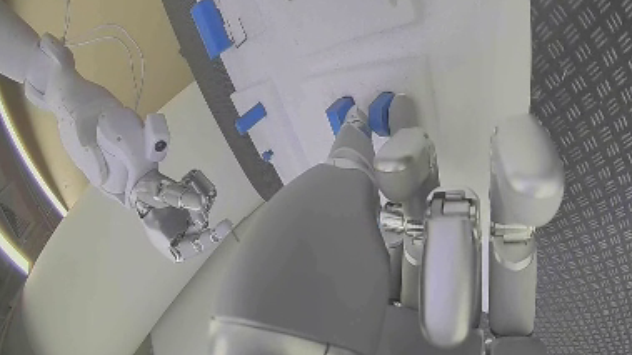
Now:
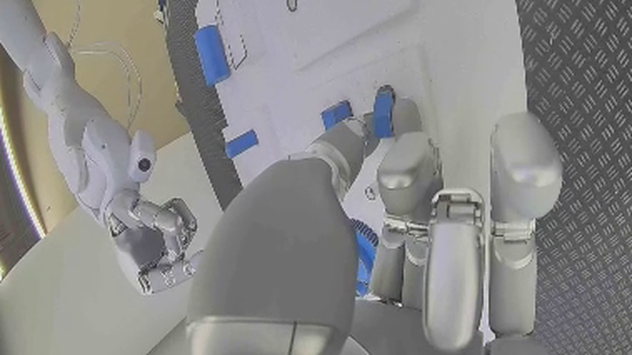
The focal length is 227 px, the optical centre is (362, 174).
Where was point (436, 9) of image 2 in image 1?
[442, 20]
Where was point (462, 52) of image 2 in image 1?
[467, 68]
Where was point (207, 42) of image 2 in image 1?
[205, 15]
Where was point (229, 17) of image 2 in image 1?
out of view
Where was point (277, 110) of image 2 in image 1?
[283, 88]
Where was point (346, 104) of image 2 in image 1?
[349, 99]
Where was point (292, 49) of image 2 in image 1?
[293, 36]
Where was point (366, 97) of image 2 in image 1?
[369, 96]
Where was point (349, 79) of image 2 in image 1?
[352, 74]
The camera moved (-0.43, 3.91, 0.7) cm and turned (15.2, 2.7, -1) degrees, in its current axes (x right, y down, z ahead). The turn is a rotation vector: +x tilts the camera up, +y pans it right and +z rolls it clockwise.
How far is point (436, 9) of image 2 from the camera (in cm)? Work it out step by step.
Same point in image 1: (442, 20)
Lens distortion: too large to triangulate
Depth by eye ≈ 10.7 cm
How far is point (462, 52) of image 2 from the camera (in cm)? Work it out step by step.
Same point in image 1: (467, 68)
Lens distortion: too large to triangulate
Depth by eye ≈ 10.9 cm
